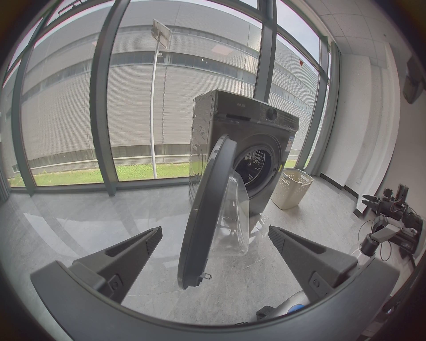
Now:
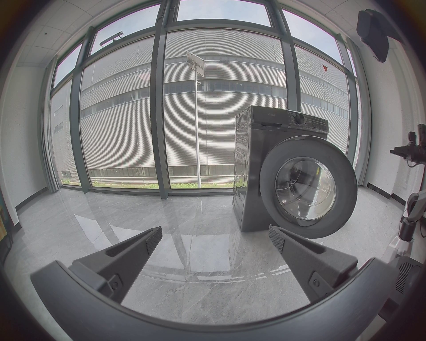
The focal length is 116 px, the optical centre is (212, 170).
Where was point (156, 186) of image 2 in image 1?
[102, 180]
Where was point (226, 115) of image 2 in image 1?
[186, 92]
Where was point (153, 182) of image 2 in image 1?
[98, 175]
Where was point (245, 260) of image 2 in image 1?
[207, 261]
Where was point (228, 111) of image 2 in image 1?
[189, 88]
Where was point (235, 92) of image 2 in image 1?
[198, 69]
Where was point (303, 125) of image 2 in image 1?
[275, 121]
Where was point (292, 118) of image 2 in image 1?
[263, 112]
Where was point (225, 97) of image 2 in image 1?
[185, 73]
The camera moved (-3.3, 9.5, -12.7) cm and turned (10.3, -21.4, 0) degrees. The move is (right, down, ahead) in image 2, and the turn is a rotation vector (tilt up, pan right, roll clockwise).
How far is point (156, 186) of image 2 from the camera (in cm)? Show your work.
In image 1: (102, 180)
Lens distortion: too large to triangulate
Estimated depth ≈ 136.9 cm
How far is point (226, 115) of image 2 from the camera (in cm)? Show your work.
In image 1: (186, 92)
Lens distortion: too large to triangulate
Estimated depth ≈ 114.0 cm
